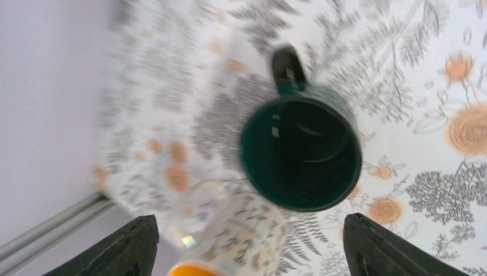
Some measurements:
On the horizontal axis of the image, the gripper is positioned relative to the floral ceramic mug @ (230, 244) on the right.
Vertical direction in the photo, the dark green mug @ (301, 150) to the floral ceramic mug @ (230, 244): down.
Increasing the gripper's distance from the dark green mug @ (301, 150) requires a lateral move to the left.
